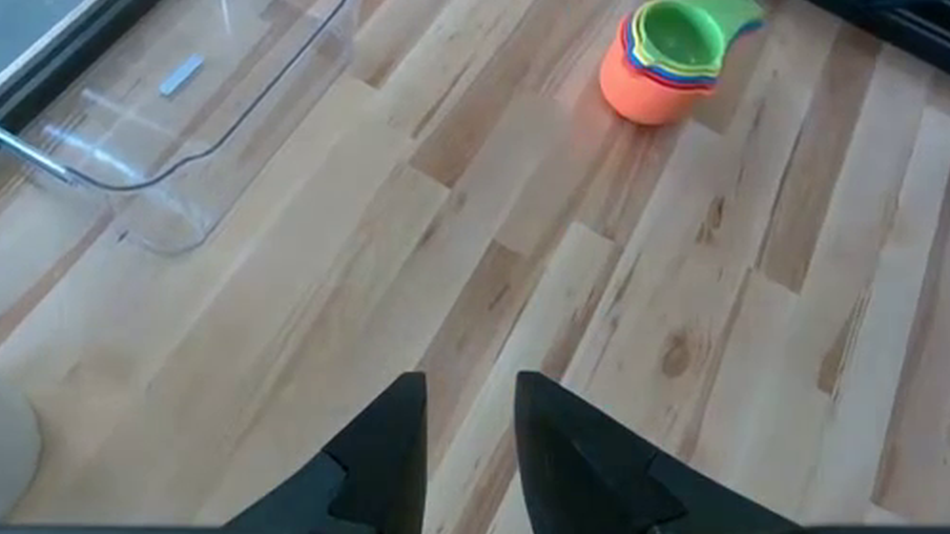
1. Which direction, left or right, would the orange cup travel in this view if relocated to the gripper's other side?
left
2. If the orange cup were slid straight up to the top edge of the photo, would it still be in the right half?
yes
